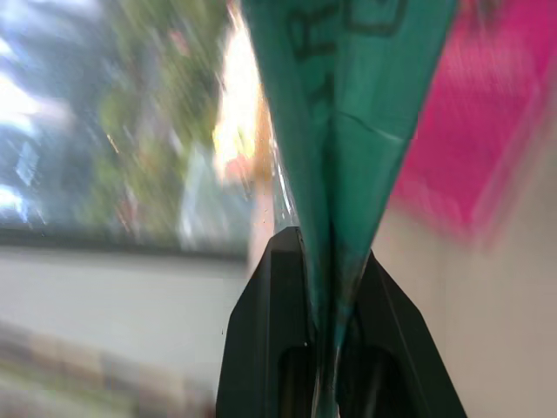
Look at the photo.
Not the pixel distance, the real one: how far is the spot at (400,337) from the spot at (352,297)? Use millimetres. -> About 11 millimetres.
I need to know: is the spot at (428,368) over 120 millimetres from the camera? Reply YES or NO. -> NO.
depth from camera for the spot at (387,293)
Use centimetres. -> About 6.8 centimetres.
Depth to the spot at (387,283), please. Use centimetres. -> About 7.0 centimetres.
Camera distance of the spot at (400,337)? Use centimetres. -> About 6.2 centimetres.
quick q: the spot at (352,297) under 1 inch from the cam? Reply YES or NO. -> NO.
